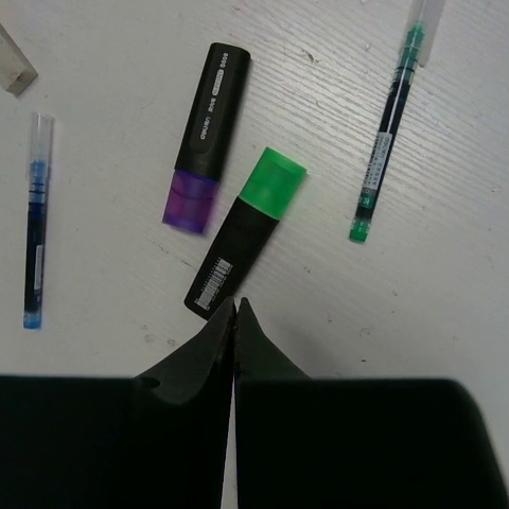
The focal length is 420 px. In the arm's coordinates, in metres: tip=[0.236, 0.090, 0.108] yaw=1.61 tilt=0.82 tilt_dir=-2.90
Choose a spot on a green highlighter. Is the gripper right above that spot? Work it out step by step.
Green highlighter: at (259, 207)
Going straight down, the gripper lands at: (277, 274)
Gap right in the picture ≈ -0.008 m
Gap up in the picture ≈ 0.039 m
Picture right, in the arm's axes = (cos(yaw), sin(yaw)) = (cos(1.61), sin(1.61)) = (-0.039, 0.999)
Picture up, in the arm's axes = (-sin(yaw), cos(yaw)) = (-0.999, -0.039)
Move = gap right × picture right + gap up × picture up = -0.008 × (-0.039, 0.999) + 0.039 × (-0.999, -0.039) = (-0.039, -0.010) m
New position = tip + move = (0.236, 0.090) + (-0.039, -0.010) = (0.197, 0.080) m
Length of the move = √((-0.039)² + (-0.010)²) = 0.040 m
Lined up (within 0.02 m)? 0.040 ≥ 0.02, so no
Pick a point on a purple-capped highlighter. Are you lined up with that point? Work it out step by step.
Purple-capped highlighter: at (200, 163)
Going straight down, the gripper lands at: (277, 274)
Gap right in the picture ≈ -0.042 m
Gap up in the picture ≈ 0.063 m
Picture right, in the arm's axes = (cos(yaw), sin(yaw)) = (cos(1.61), sin(1.61)) = (-0.039, 0.999)
Picture up, in the arm's axes = (-sin(yaw), cos(yaw)) = (-0.999, -0.039)
Move = gap right × picture right + gap up × picture up = -0.042 × (-0.039, 0.999) + 0.063 × (-0.999, -0.039) = (-0.061, -0.044) m
New position = tip + move = (0.236, 0.090) + (-0.061, -0.044) = (0.175, 0.046) m
Length of the move = √((-0.061)² + (-0.044)²) = 0.075 m
Lined up (within 0.02 m)? 0.075 ≥ 0.02, so no
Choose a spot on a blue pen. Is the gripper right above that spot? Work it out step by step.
Blue pen: at (42, 122)
Going straight down, the gripper lands at: (277, 274)
Gap right in the picture ≈ -0.153 m
Gap up in the picture ≈ 0.094 m
Picture right, in the arm's axes = (cos(yaw), sin(yaw)) = (cos(1.61), sin(1.61)) = (-0.039, 0.999)
Picture up, in the arm's axes = (-sin(yaw), cos(yaw)) = (-0.999, -0.039)
Move = gap right × picture right + gap up × picture up = -0.153 × (-0.039, 0.999) + 0.094 × (-0.999, -0.039) = (-0.088, -0.157) m
New position = tip + move = (0.236, 0.090) + (-0.088, -0.157) = (0.148, -0.067) m
Length of the move = √((-0.088)² + (-0.157)²) = 0.180 m
Lined up (within 0.02 m)? 0.180 ≥ 0.02, so no
